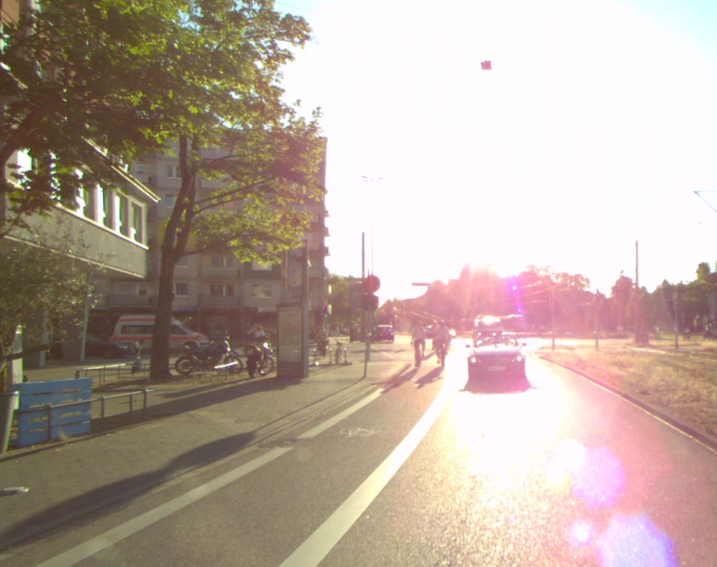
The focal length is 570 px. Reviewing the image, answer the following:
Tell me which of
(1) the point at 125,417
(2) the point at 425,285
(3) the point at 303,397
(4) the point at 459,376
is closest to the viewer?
(1) the point at 125,417

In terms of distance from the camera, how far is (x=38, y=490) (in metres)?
7.16

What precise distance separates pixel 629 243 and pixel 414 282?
29.5 meters

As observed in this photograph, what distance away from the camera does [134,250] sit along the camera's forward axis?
100 ft

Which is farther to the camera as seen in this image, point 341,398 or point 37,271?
point 341,398

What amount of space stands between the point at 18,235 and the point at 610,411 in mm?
9658

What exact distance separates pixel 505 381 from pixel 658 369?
510cm

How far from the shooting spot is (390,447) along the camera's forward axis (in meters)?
8.31

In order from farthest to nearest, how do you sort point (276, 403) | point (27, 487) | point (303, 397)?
point (303, 397) > point (276, 403) > point (27, 487)

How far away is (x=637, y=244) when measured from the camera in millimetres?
35428

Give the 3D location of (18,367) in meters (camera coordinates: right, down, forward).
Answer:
(-4.00, 1.12, 8.64)

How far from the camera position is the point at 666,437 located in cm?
706

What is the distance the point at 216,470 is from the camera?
786cm

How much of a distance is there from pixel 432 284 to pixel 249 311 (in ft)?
62.4

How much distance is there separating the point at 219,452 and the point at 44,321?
2.63 meters

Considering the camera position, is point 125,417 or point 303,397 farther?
point 303,397

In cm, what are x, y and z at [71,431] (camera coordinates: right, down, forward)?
(-383, 217, 950)

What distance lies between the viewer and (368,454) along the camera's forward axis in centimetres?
790

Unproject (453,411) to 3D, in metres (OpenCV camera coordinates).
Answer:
(1.96, 2.58, 11.28)

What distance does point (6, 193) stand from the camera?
33.6 feet

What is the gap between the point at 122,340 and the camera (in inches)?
1606

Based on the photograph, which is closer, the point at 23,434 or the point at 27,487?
the point at 27,487

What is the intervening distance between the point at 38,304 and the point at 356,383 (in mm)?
9963
